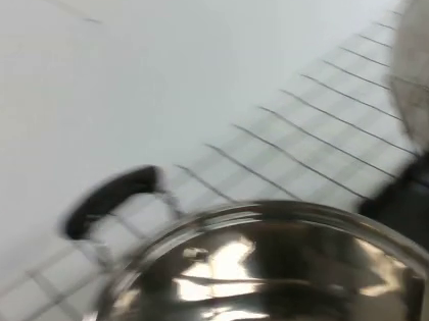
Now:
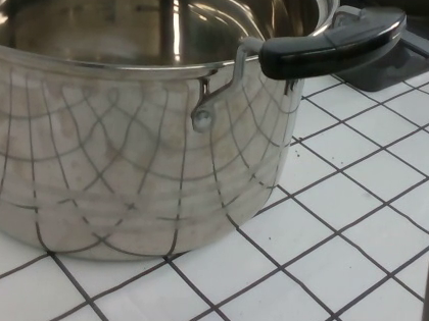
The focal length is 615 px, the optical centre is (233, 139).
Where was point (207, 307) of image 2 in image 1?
out of view
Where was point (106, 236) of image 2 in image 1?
out of view
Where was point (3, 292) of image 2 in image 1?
out of view
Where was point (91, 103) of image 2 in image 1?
out of view
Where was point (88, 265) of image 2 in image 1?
out of view
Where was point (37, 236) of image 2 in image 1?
out of view
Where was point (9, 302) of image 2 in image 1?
out of view
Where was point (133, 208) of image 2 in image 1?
out of view
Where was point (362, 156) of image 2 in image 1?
out of view
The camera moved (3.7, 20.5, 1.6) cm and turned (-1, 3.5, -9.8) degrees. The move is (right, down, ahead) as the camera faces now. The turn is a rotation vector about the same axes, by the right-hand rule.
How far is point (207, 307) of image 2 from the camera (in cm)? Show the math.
Same point in image 1: out of view, so can't triangulate
Depth ≈ 31.7 cm
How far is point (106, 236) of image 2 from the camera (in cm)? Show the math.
Same point in image 1: out of view, so can't triangulate
Depth ≈ 31.6 cm
